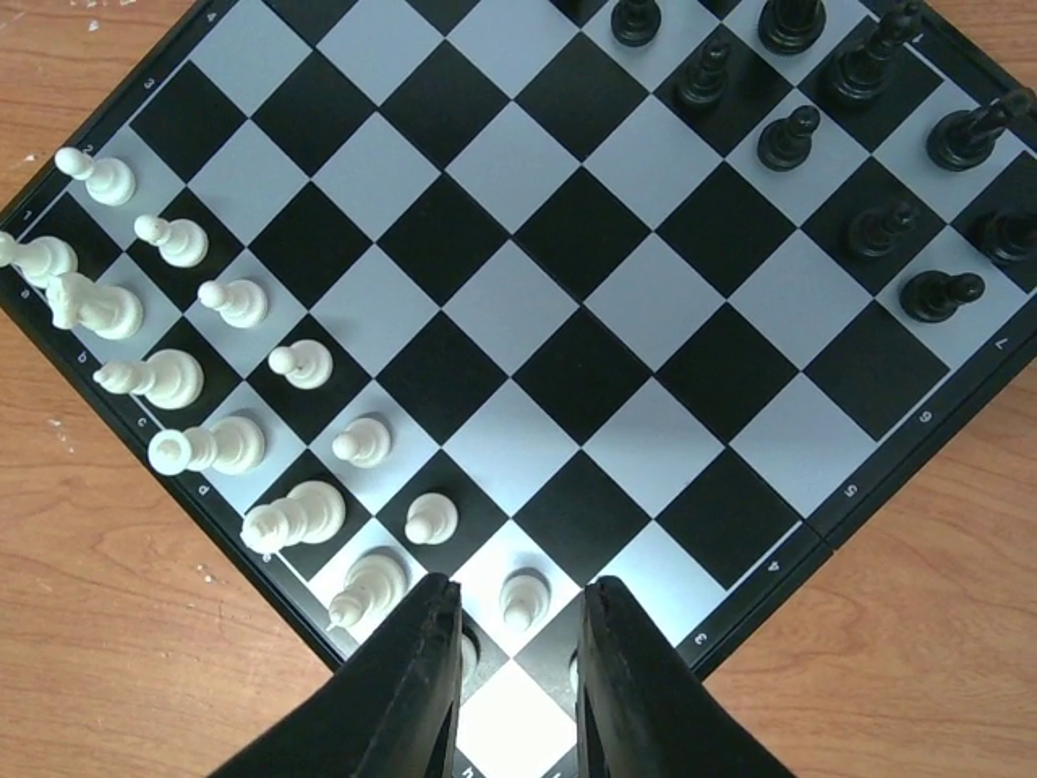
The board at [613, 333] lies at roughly 20 cm from the camera.
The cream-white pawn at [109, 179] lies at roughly 21 cm from the camera.
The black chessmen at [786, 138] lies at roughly 19 cm from the camera.
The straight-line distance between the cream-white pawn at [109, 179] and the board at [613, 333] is 18 cm.
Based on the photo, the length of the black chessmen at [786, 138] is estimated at 2 cm.
